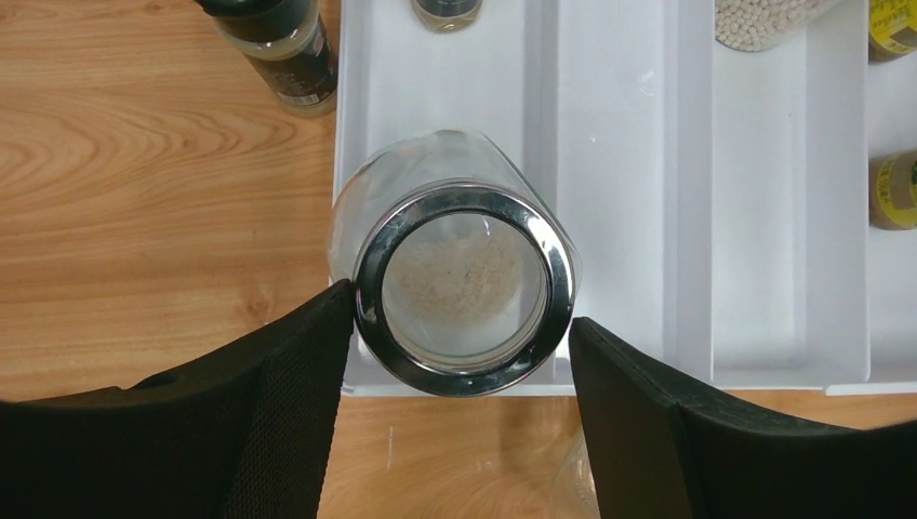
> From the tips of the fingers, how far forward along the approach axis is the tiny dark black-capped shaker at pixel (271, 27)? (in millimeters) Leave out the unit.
85
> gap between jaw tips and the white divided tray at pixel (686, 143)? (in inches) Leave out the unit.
7.5
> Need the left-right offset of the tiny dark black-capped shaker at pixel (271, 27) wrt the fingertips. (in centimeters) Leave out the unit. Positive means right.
-6.9
